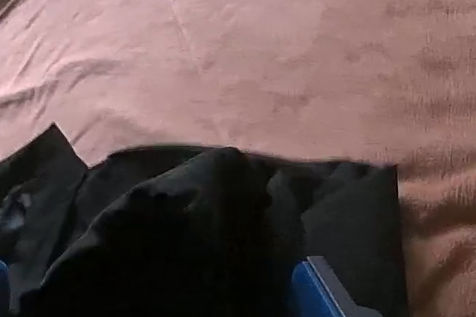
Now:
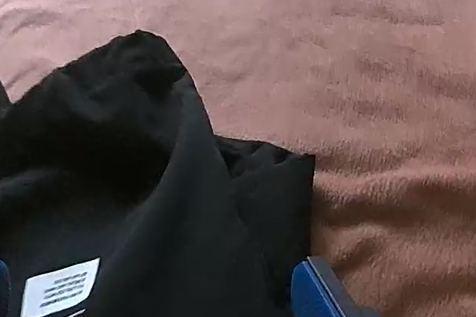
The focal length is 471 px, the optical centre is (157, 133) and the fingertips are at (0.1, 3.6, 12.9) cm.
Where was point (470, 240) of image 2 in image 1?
out of view
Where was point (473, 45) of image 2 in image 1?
out of view
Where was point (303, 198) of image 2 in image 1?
[391, 212]
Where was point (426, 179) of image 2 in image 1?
out of view
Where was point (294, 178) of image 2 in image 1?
[378, 193]
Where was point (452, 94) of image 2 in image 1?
out of view
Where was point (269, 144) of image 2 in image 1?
[348, 161]
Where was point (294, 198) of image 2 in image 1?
[381, 214]
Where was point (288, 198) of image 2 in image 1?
[375, 214]
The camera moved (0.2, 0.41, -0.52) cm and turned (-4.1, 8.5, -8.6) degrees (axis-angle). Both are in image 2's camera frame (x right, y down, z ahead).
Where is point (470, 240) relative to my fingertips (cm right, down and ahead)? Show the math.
In image 1: out of view, so can't triangulate
Estimated depth ≈ 17.6 cm
Right of the camera ≈ 14.2 cm
Down from the camera ≈ 4.9 cm
From the fingertips = (right, down, depth) - fingertips = (14.2, 4.9, 17.6) - (0.1, 3.6, 12.9) = (14.1, 1.3, 4.7) cm
Between the fingers? no
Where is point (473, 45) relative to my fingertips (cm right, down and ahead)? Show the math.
In image 1: out of view, so can't triangulate
Estimated depth ≈ 23.3 cm
Right of the camera ≈ 19.0 cm
Down from the camera ≈ -5.3 cm
From the fingertips = (right, down, depth) - fingertips = (19.0, -5.3, 23.3) - (0.1, 3.6, 12.9) = (18.9, -8.9, 10.4) cm
Between the fingers? no
